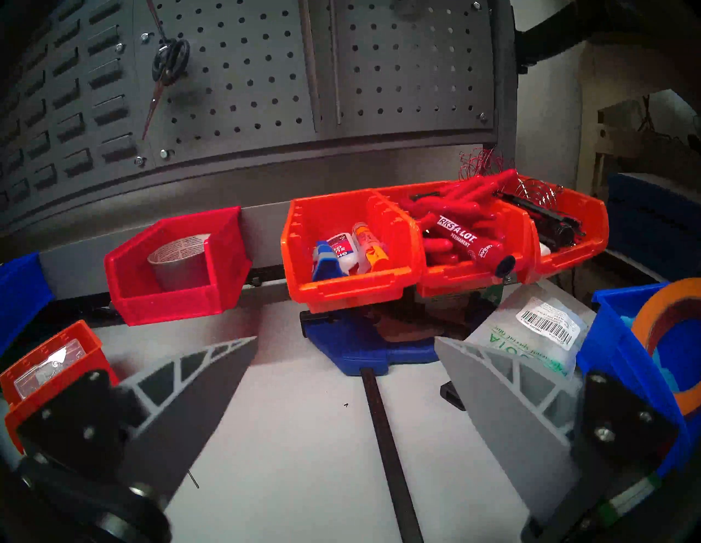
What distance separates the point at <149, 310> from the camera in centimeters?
22.0 centimeters
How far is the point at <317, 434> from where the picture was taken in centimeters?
21.6 centimeters
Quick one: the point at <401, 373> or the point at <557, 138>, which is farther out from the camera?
the point at <557, 138>
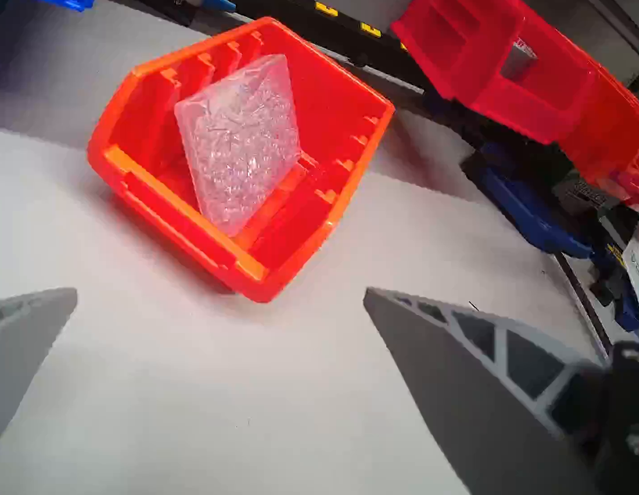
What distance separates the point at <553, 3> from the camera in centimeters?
56.4 centimeters
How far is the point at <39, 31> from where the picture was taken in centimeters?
24.1 centimeters
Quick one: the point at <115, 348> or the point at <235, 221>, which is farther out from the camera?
the point at <235, 221>
